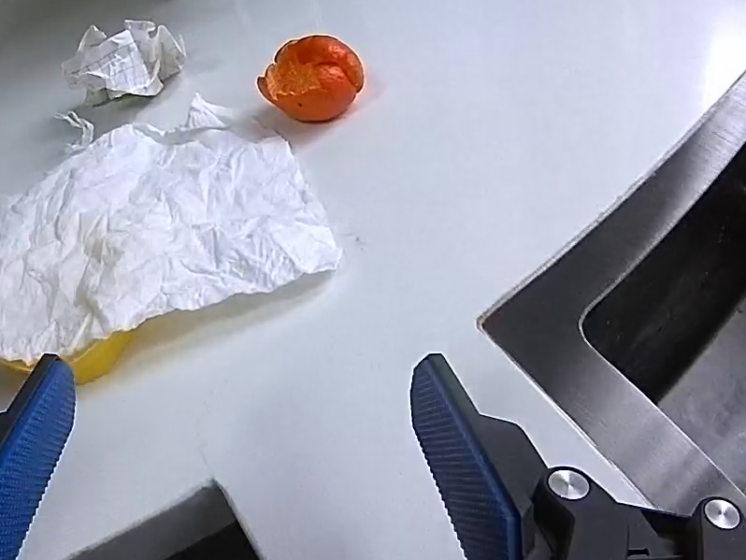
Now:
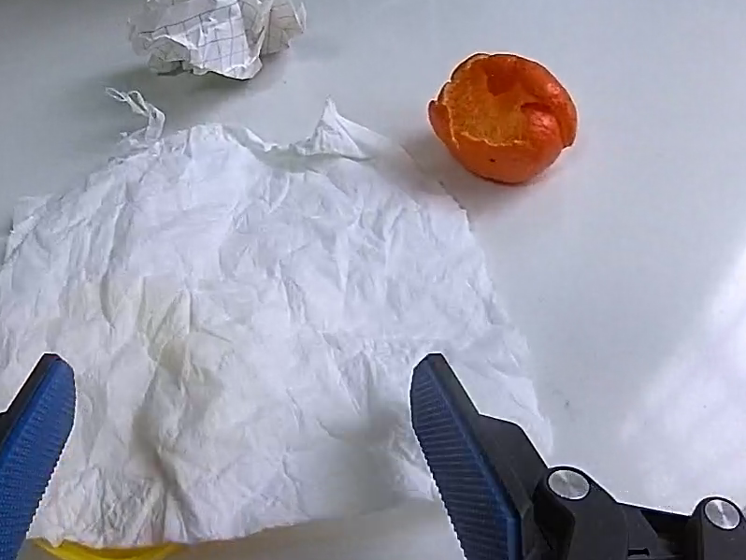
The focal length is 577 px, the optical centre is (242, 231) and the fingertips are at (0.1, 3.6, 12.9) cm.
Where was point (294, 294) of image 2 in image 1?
[173, 206]
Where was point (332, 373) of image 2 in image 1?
[193, 240]
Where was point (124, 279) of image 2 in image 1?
[68, 215]
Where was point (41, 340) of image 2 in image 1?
[19, 260]
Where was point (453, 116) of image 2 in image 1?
[272, 82]
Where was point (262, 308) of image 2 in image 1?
[151, 214]
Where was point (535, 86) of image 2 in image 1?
[322, 50]
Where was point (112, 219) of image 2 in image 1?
[61, 190]
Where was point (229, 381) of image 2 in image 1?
[128, 249]
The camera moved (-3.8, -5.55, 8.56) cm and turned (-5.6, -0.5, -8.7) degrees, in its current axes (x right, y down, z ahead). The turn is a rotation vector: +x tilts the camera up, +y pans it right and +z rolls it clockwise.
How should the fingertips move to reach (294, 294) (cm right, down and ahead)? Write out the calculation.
In image 1: (173, 206)
Lens distortion: small
Corrected for the turn = (173, 206) rotated by (5.6, 0.5, 8.7) degrees = (186, 139)
Parallax in y = 139 - 294 = -155 px
Pixels from centre = 139 - 231 = -92 px
Depth = (focal length * move down - pixels from centre * move ahead) / parallax = (577 * (-5.55) - (-92) * 8.56) / (-155) = (-3202.35 - (-787.52)) / (-155) = -2414.83 / (-155) = 15.6 cm
Right of the camera = (x - centre x) * depth / focal length = (294 - 242) * 15.6 / 577 = 1.4 cm
Down from the camera = (y - centre y) * depth / focal length = (294 - 231) * 15.6 / 577 = 1.7 cm
Offset = (right, down, depth) - fingertips = (1.4, 1.7, 15.6) - (0.1, 3.6, 12.9) = (1.3, -1.9, 2.7) cm
Would closing now pinch that exact spot? no
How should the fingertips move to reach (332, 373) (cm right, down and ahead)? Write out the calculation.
In image 1: (193, 240)
Lens distortion: small
Corrected for the turn = (193, 240) rotated by (5.6, 0.5, 8.7) degrees = (201, 177)
Parallax in y = 177 - 373 = -196 px
Pixels from centre = 177 - 231 = -54 px
Depth = (focal length * move down - pixels from centre * move ahead) / parallax = (577 * (-5.55) - (-54) * 8.56) / (-196) = (-3202.35 - (-462.24)) / (-196) = -2740.11 / (-196) = 14.0 cm
Right of the camera ≈ 2.3 cm
Down from the camera ≈ 3.6 cm
Offset = (right, down, depth) - fingertips = (2.3, 3.6, 14.0) - (0.1, 3.6, 12.9) = (2.2, 0.0, 1.1) cm
Would closing now pinch that exact spot? maybe
